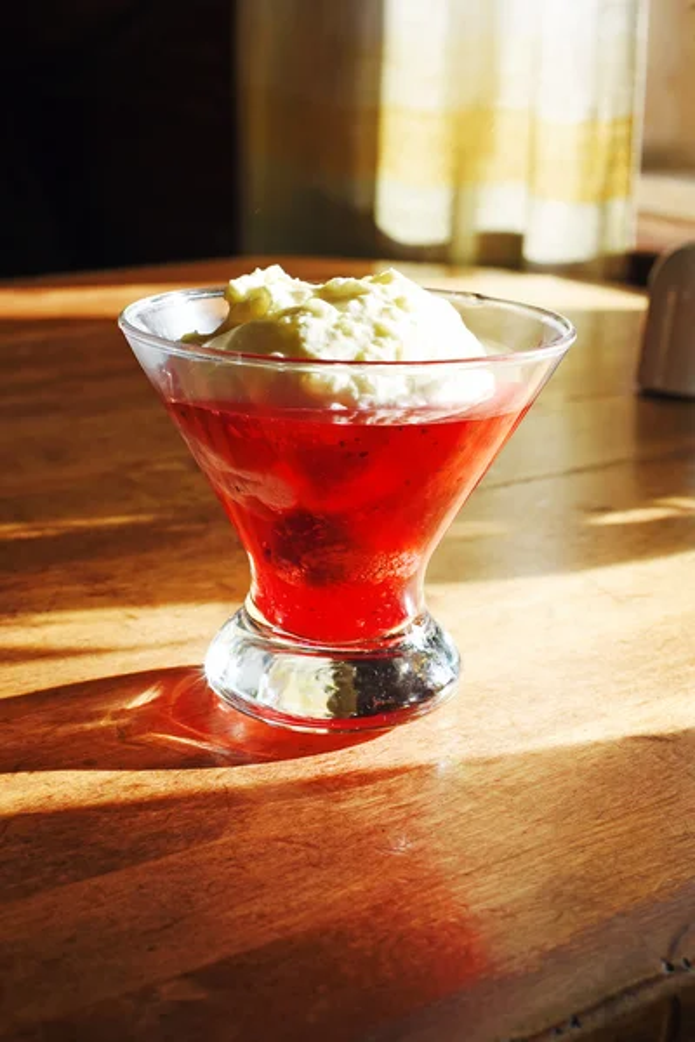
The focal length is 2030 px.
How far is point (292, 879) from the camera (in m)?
0.417
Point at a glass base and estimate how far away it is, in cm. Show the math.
Position in the image: (332, 676)
Edge pixels: (205, 672), (457, 678)
Span in pixels = √((457 − 205)² + (678 − 672)²) = 252 px
Physical span ≈ 6.1 cm
Distance = focal length × physical span / span in pixels = 2030 × 6.1 / 252 = 49.1 cm
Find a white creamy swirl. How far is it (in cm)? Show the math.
Position in the image: (351, 337)
Edge pixels: (185, 337), (490, 372)
Span in pixels = √((490 − 185)² + (372 − 337)²) = 307 px
Physical span ≈ 7.2 cm
Distance = focal length × physical span / span in pixels = 2030 × 7.2 / 307 = 47.6 cm
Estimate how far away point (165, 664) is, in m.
0.515
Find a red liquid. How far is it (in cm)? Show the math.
Position in the image: (341, 506)
Edge pixels: (230, 513), (469, 492)
Span in pixels = √((469 − 230)² + (513 − 492)²) = 240 px
Physical span ≈ 5.7 cm
Distance = focal length × physical span / span in pixels = 2030 × 5.7 / 240 = 48.2 cm
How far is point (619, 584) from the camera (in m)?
0.578
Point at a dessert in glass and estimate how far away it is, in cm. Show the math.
Position in the image: (339, 471)
Edge pixels: (329, 728), (350, 280)
Span in pixels = √((350 − 329)² + (728 − 280)²) = 448 px
Physical span ≈ 10.7 cm
Distance = focal length × physical span / span in pixels = 2030 × 10.7 / 448 = 48.5 cm
